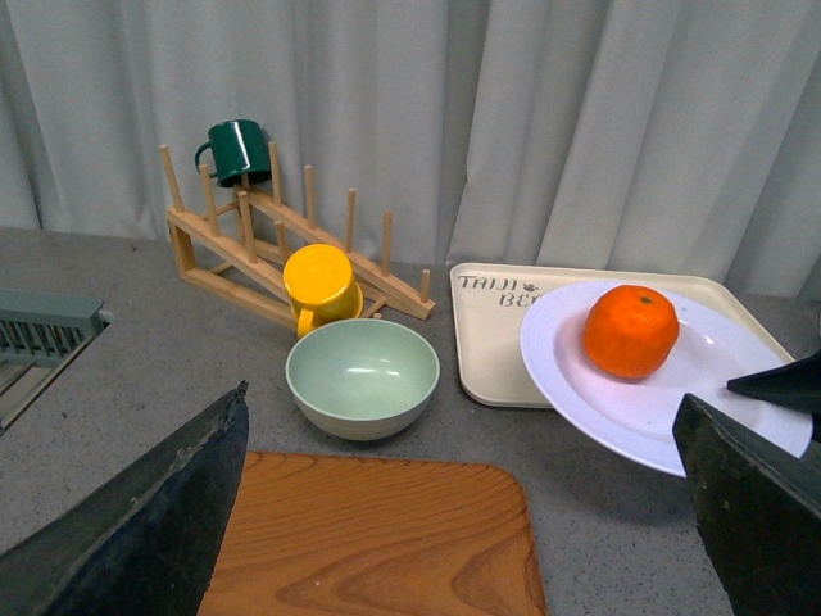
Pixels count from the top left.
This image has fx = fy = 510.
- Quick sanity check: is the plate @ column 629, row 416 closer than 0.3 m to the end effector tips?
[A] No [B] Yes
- [A]
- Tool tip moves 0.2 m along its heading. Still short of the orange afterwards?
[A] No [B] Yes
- [B]
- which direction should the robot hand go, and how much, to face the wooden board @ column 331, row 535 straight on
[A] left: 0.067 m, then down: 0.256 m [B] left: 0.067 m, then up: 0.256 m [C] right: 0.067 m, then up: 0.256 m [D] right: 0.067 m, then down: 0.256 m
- [A]
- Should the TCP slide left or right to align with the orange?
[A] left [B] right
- [B]
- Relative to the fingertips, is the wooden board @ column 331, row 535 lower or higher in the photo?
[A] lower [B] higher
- [A]
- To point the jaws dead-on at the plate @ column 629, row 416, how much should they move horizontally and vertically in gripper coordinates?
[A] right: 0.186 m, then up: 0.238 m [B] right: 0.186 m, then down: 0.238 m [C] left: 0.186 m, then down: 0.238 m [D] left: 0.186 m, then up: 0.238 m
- [B]
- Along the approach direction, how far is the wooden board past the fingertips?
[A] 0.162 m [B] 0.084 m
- [A]
